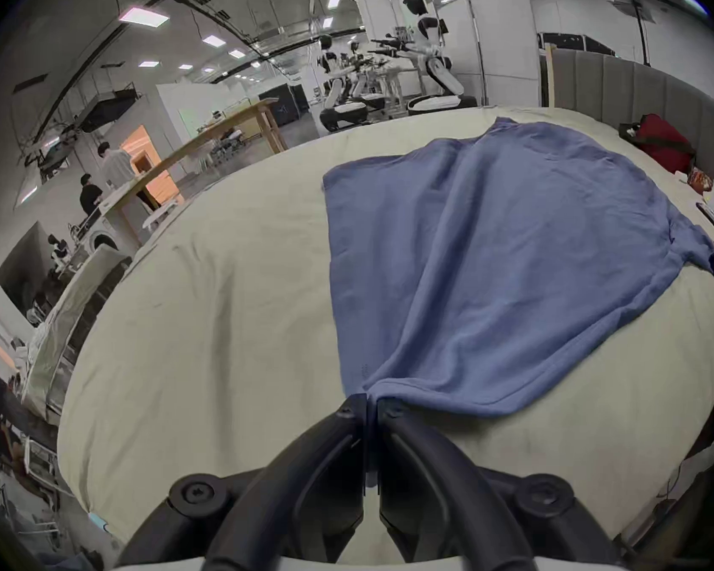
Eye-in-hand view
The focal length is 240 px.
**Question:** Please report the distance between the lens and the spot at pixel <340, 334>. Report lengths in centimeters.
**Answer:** The spot at pixel <340, 334> sits about 19.3 cm away.

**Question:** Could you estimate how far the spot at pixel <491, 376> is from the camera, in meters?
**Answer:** It's roughly 0.123 m from the lens.

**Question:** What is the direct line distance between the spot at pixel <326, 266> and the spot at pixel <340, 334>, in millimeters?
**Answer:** Estimated: 93 mm.

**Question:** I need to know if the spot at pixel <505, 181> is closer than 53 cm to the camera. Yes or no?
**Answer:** yes

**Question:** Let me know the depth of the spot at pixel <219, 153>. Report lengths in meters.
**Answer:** It's 5.001 m away.

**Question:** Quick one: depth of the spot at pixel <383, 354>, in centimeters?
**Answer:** Maybe 16.8 cm.

